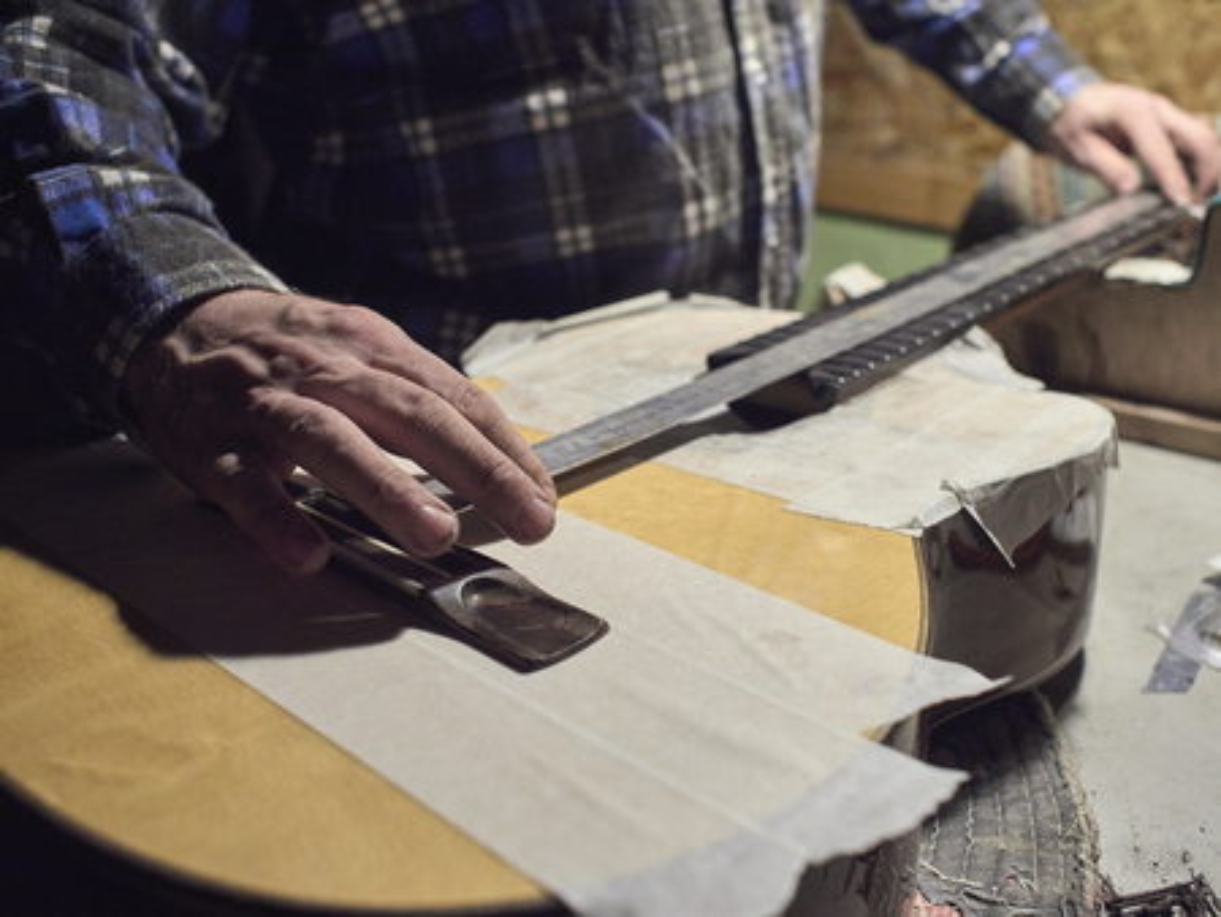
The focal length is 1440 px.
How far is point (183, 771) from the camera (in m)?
0.438
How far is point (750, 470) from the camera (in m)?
0.601
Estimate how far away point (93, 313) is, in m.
0.581
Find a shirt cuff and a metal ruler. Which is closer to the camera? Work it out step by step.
Shirt cuff: at (150, 286), depth ≈ 57.1 cm
Metal ruler: at (883, 318), depth ≈ 71.5 cm
Depths: 57.1 < 71.5
Closer to the camera: shirt cuff
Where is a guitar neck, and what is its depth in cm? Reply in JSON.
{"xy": [942, 316], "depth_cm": 71.6}
